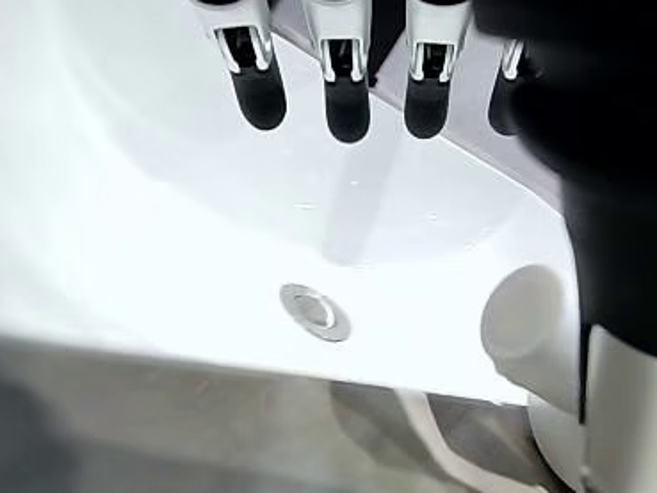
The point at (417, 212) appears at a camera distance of 51.4 cm.
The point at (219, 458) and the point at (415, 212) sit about 41.3 cm from each other.
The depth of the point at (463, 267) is 54.0 cm.
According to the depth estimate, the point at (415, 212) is 51.3 cm from the camera.
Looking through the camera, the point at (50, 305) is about 14.5 cm away.
